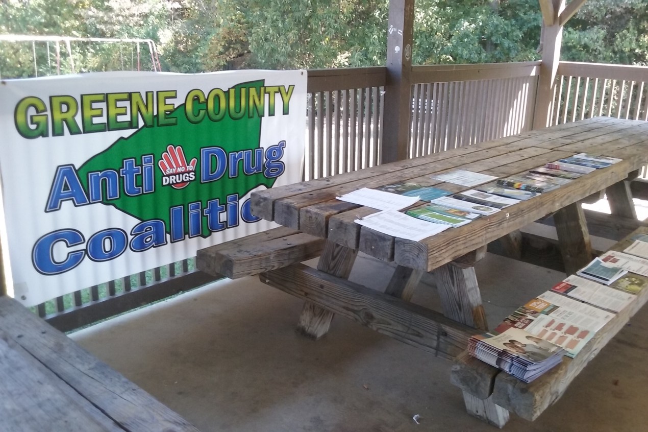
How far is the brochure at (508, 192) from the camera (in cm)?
250.0
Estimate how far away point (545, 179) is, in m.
2.75
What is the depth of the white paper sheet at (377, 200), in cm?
237.3
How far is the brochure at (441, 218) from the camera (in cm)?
212.5
